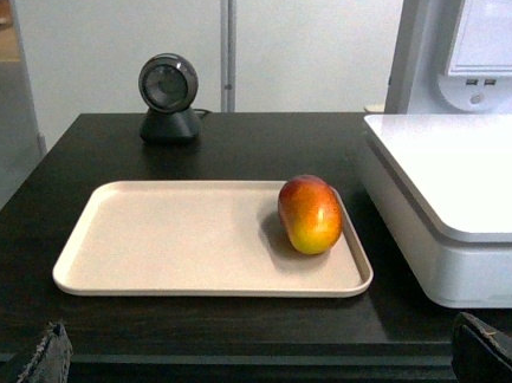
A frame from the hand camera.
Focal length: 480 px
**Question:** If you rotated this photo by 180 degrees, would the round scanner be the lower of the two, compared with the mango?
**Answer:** yes

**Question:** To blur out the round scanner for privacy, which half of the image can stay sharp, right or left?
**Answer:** right

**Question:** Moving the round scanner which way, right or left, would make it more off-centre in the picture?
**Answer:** left

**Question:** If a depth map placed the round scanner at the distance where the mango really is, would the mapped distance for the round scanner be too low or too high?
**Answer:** too low

